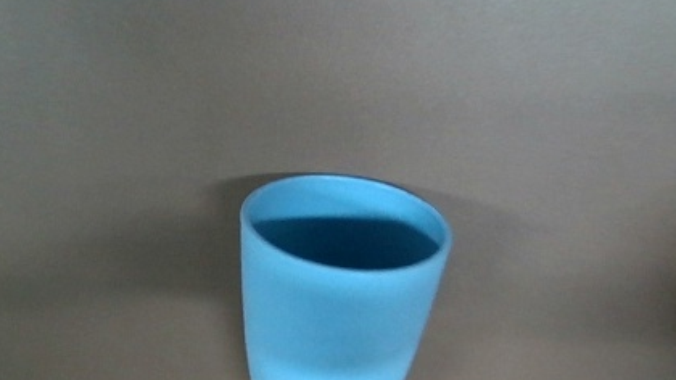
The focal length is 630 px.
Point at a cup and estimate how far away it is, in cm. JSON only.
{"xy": [345, 253], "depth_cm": 26.9}
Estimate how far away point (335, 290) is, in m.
0.210
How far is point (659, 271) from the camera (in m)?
0.274
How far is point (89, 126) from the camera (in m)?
0.253
